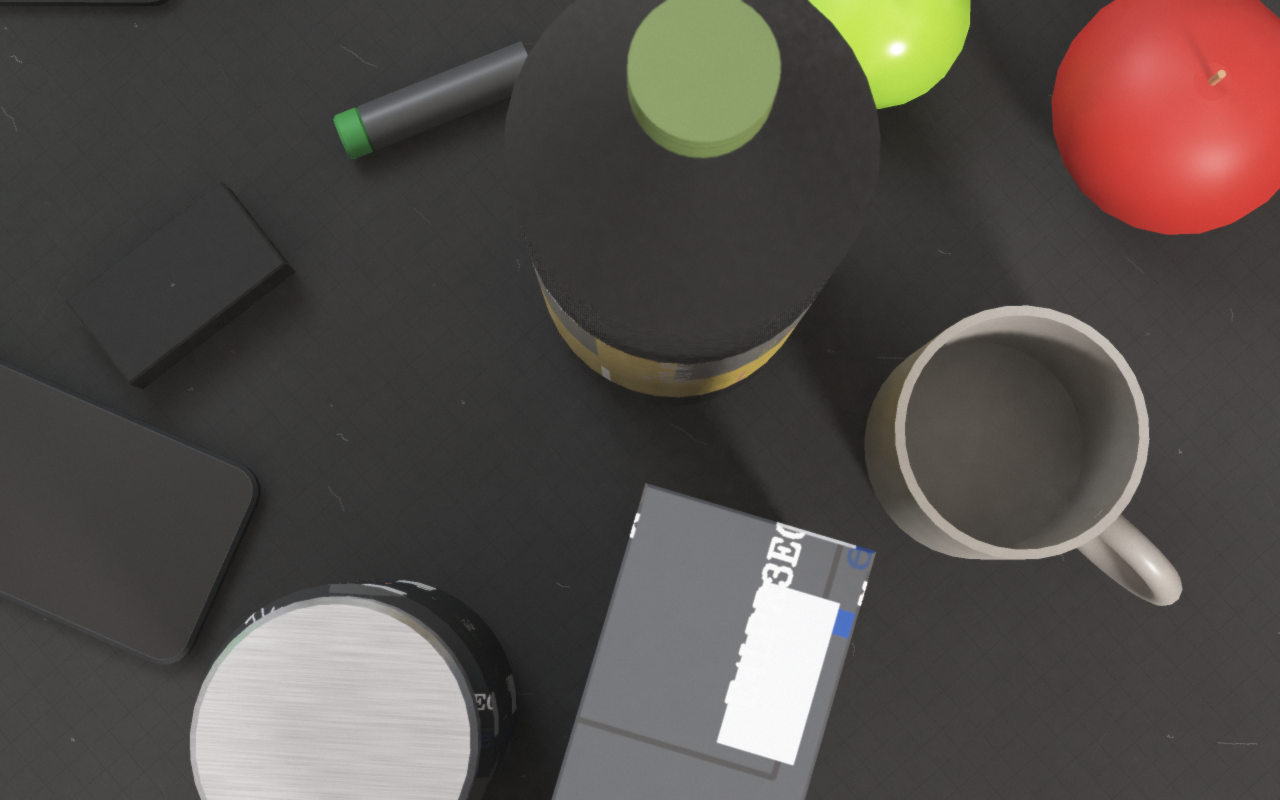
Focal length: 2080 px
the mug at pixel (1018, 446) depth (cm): 70.9
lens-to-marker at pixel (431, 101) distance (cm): 70.4
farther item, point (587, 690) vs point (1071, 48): point (1071, 48)
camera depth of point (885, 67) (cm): 67.1
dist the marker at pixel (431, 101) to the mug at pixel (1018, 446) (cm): 23.2
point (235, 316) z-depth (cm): 71.2
